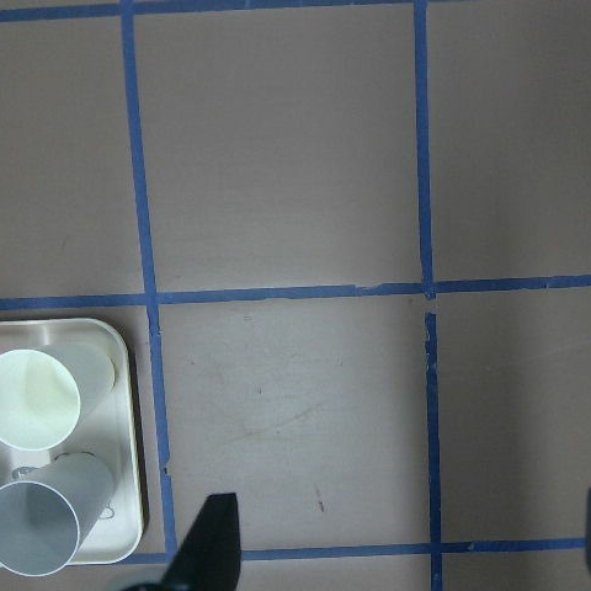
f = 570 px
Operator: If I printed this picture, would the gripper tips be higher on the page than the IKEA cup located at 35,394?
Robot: No.
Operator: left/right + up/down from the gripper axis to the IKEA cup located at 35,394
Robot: 28.7 cm to the left and 5.6 cm down.
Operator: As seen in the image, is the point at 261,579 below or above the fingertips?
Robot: Below.
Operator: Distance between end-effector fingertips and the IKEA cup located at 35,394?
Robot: 42.6 cm.
